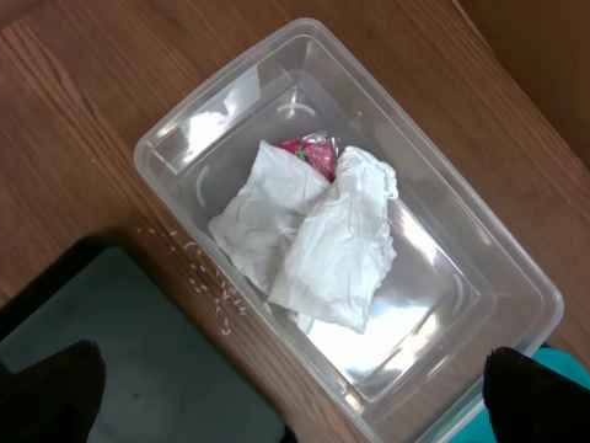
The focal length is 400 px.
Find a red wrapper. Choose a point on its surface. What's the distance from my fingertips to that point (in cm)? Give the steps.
Where the fingertips would meet: pixel (293, 363), depth ≈ 9.5 cm
Red wrapper: pixel (312, 147), depth ≈ 38.8 cm
Ahead = object depth - fingertip depth = 38.8 - 9.5 = 29.3 cm
Right of the fingertips ≈ 1.6 cm
Down from the fingertips ≈ -10.7 cm
Total distance = sqrt(ahead^2 + right^2 + down^2) = sqrt(29.3^2 + 1.6^2 + (-10.7)^2) = 31.2 cm
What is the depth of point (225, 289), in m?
0.390
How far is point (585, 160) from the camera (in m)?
0.436
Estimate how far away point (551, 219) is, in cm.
42.8
